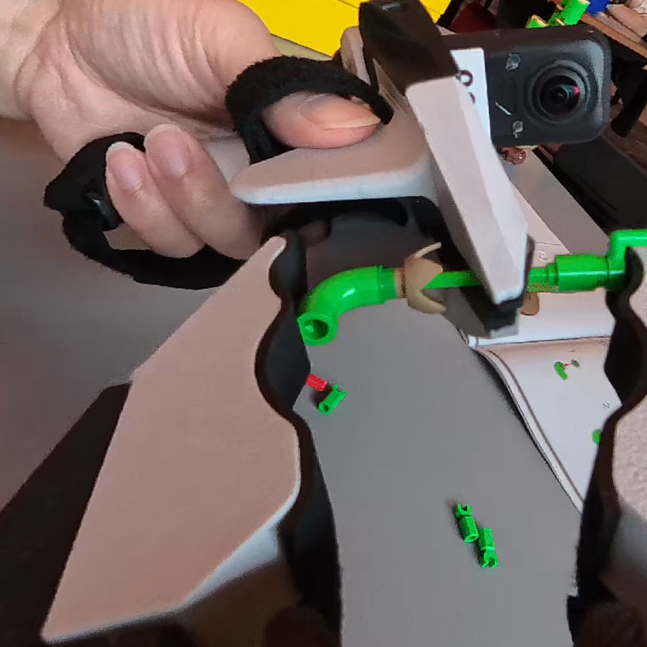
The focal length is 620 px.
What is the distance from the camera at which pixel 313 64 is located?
0.16m

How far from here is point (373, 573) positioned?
0.22 meters

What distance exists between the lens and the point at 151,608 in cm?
6.9

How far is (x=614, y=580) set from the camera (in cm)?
7.0

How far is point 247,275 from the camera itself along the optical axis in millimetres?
119

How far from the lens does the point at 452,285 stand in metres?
0.13

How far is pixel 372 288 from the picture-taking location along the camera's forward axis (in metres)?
0.13

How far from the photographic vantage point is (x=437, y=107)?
5.36 inches

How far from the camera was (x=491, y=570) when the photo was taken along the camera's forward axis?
0.762 ft
